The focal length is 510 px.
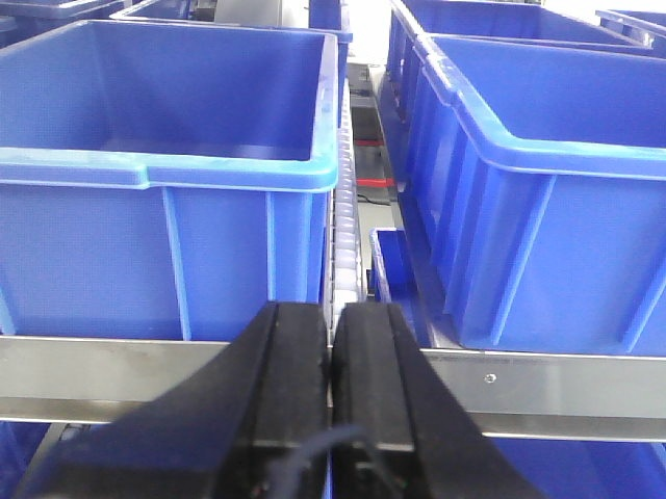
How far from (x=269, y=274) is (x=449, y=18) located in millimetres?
981

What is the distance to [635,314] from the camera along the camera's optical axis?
0.368 m

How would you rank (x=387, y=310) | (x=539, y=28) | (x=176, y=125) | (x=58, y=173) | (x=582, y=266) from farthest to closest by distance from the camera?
(x=539, y=28) → (x=176, y=125) → (x=582, y=266) → (x=58, y=173) → (x=387, y=310)

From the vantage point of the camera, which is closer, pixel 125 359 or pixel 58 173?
pixel 58 173

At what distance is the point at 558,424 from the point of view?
420mm

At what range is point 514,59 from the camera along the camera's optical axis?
645 mm

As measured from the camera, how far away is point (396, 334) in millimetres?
101

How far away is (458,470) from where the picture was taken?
2.55 inches

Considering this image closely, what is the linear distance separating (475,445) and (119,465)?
0.149 ft

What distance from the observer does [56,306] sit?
14.61 inches

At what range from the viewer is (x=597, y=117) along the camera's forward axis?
0.662 meters

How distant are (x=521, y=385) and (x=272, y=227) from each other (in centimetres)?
23.5

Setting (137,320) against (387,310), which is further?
(137,320)

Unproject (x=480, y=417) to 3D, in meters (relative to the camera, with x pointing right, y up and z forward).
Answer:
(0.127, -0.152, 0.412)

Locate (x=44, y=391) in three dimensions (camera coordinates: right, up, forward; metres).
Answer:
(-0.215, -0.129, 0.404)

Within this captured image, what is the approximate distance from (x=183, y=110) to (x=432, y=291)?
463mm

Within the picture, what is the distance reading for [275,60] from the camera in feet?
2.261

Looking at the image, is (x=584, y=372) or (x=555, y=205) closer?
(x=555, y=205)

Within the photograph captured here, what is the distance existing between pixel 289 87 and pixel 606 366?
1.666ft

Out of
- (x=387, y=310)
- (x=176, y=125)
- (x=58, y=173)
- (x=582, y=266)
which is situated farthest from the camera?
(x=176, y=125)

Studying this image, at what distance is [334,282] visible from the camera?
50.5 centimetres

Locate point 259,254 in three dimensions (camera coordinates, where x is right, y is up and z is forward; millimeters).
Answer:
(-41, -19, 342)

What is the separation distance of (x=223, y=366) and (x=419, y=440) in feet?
0.112
